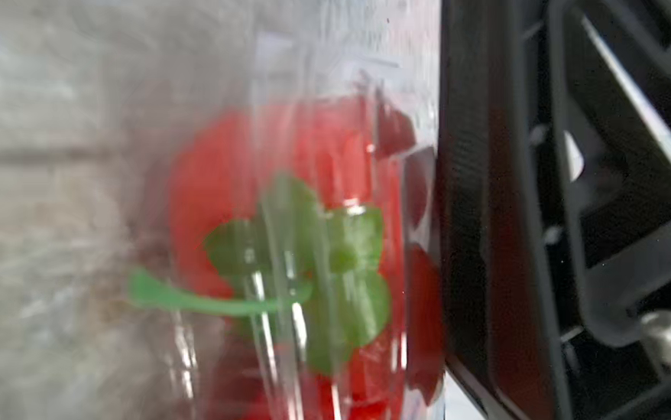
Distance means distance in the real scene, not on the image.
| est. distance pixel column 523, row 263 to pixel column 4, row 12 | 7.9 centimetres |
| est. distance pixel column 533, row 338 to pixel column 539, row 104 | 3.6 centimetres |
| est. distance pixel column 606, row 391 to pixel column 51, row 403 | 8.5 centimetres |
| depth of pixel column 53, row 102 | 6.9 centimetres |
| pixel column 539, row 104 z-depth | 8.6 centimetres |
